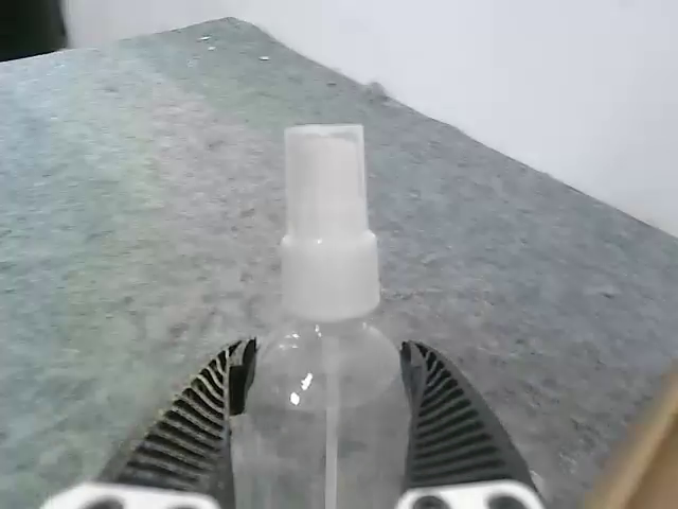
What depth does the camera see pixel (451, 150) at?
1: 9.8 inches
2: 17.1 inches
2
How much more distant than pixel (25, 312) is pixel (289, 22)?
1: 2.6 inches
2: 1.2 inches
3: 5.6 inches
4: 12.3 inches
4
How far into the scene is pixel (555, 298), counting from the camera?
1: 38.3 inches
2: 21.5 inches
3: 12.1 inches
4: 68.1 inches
3
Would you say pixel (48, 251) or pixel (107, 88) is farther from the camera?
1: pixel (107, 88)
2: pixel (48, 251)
1
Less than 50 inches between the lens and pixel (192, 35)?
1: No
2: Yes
2
